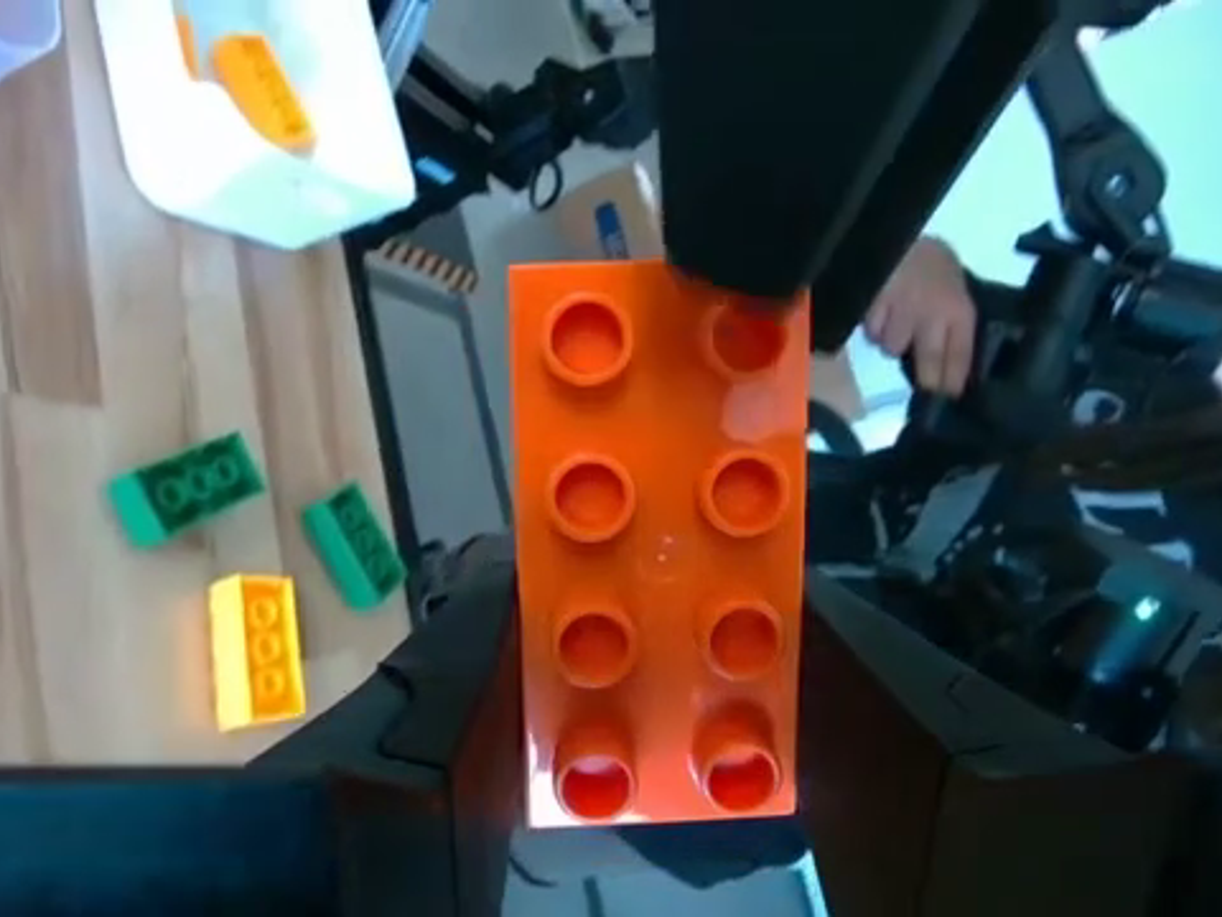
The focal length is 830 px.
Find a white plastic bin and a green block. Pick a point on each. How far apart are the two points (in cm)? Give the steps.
White plastic bin: at (217, 177), depth ~ 40.4 cm
Green block: at (352, 543), depth ~ 44.4 cm
Gap in the image plane ~ 19.3 cm
Depth gap = 44.4 - 40.4 = 4.0 cm
Total distance = sqrt(gap in the image plane**2 + depth gap**2) = sqrt(19.3**2 + 4.0**2) = 19.7 cm
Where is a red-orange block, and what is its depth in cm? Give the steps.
Pixel: (658, 373)
Edges: (656, 264), (673, 821)
Size in the image = sqrt((673 - 656)**2 + (821 - 264)**2) = 557 px
Real size ~ 6.3 cm
Depth = focal length * real size / size in the image = 830 * 6.3 / 557 = 9.4 cm
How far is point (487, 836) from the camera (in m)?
0.075
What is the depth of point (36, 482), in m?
0.325
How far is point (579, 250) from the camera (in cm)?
329.7
